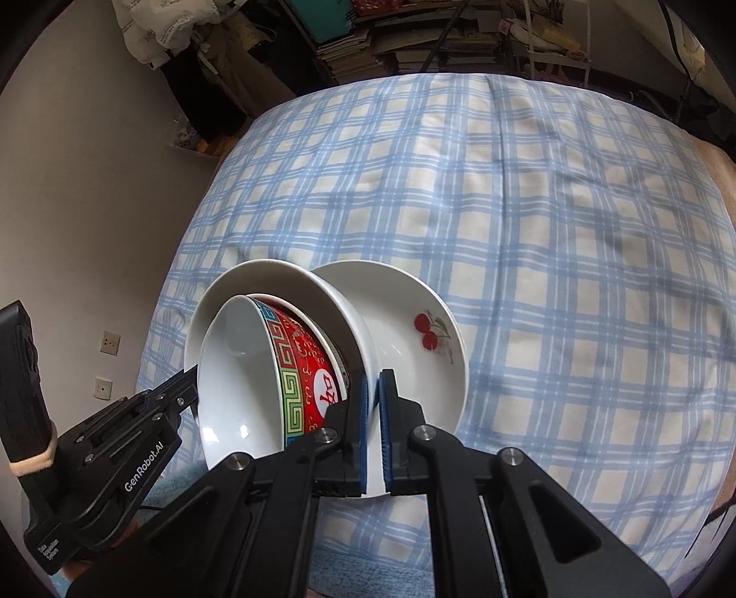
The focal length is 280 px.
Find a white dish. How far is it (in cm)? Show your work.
Location: (387, 296)
Edge pixels: (360, 260), (463, 409)
Apparent size = √((463 − 360)² + (409 − 260)²) = 181 px
True size ≈ 13.2 cm
Depth = focal length × true size / apparent size = 280 × 13.2 / 181 = 20.4 cm
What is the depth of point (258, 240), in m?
0.32
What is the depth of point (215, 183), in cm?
46.6
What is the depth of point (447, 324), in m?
0.19
